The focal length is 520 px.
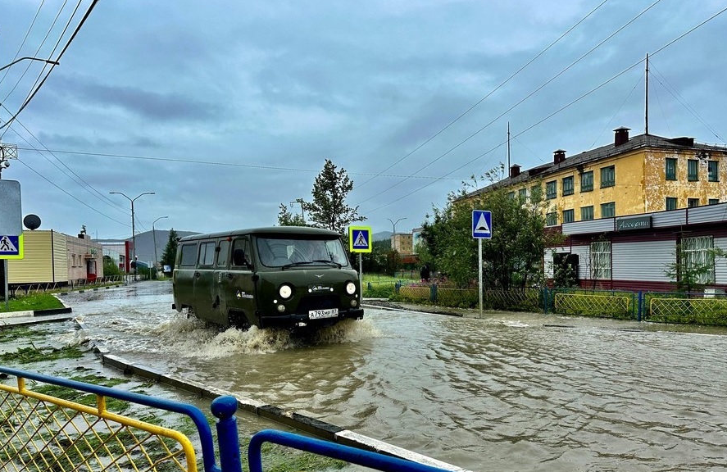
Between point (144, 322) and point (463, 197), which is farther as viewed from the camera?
point (463, 197)

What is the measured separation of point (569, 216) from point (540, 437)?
43.4 m

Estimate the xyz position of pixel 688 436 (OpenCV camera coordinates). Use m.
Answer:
(2.99, 1.84, 4.80)

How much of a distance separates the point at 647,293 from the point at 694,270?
6.40 meters

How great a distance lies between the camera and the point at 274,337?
32.5 feet

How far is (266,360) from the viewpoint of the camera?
8854 mm

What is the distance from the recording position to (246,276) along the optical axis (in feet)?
31.6

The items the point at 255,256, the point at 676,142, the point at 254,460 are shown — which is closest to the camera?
the point at 254,460

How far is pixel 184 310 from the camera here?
42.0 feet

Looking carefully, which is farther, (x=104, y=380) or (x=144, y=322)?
(x=144, y=322)

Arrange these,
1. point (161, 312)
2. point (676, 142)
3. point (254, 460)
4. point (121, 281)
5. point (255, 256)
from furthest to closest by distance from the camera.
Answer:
point (121, 281) > point (676, 142) > point (161, 312) > point (255, 256) > point (254, 460)

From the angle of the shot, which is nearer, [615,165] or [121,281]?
[615,165]

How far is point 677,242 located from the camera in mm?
23074

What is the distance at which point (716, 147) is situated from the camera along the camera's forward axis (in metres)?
40.0

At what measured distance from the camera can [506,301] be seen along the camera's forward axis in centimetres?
1763

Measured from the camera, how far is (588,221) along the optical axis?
91.9ft

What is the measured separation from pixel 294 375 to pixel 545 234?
1296cm

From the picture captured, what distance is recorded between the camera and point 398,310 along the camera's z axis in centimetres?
1837

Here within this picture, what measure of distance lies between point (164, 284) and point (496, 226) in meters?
36.0

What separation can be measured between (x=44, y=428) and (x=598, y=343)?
927 centimetres

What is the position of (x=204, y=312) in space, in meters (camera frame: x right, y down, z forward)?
(-3.47, 1.68, 11.41)

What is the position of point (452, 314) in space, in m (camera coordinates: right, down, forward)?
(2.86, 2.51, 16.75)

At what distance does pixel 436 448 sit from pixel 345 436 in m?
0.82
